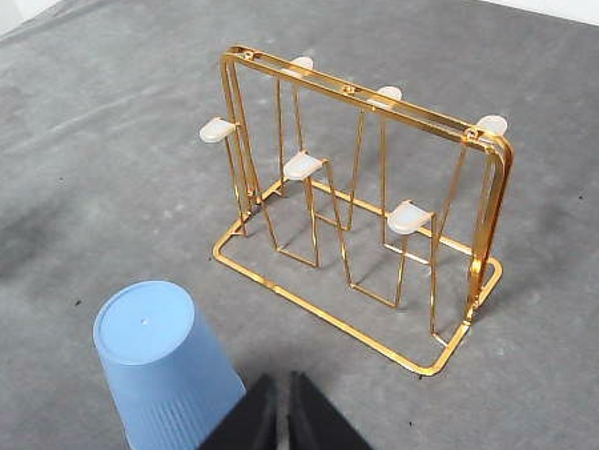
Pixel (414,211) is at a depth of 366 mm.
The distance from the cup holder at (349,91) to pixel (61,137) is 415 mm.
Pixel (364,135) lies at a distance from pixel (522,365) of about 296 mm.
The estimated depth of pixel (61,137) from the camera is 689 mm.
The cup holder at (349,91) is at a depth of 410 mm.
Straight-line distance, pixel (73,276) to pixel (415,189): 331 mm.
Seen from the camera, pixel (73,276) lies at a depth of 545 mm.
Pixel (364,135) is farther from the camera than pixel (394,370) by 190 mm.
